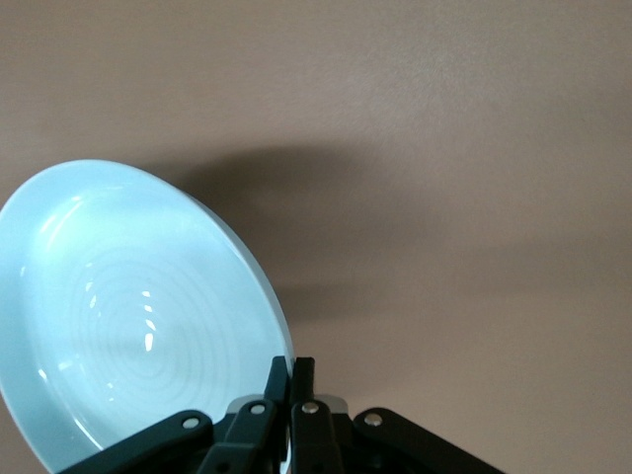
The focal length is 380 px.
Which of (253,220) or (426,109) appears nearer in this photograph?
(426,109)

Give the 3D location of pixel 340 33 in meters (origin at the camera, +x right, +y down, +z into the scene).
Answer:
(0.013, -0.120, 0.222)

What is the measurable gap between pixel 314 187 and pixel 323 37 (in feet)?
0.291

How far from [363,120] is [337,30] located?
0.054 metres

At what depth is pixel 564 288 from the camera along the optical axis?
26.2 cm

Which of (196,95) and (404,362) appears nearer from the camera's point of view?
(196,95)

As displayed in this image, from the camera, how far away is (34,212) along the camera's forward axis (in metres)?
0.172

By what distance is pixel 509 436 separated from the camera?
295 millimetres

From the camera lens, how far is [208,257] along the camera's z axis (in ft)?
0.567

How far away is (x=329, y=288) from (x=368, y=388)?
8.6 centimetres

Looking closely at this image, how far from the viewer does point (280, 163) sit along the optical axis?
0.799ft

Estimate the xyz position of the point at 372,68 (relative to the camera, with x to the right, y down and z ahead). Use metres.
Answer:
(0.032, -0.102, 0.227)

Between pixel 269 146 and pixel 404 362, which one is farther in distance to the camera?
pixel 404 362

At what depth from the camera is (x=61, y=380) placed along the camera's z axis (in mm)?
200

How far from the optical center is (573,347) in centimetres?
27.4

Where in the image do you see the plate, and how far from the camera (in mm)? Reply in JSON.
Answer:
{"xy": [129, 307], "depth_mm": 186}

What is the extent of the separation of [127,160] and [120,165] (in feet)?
0.331

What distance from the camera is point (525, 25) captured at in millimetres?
219
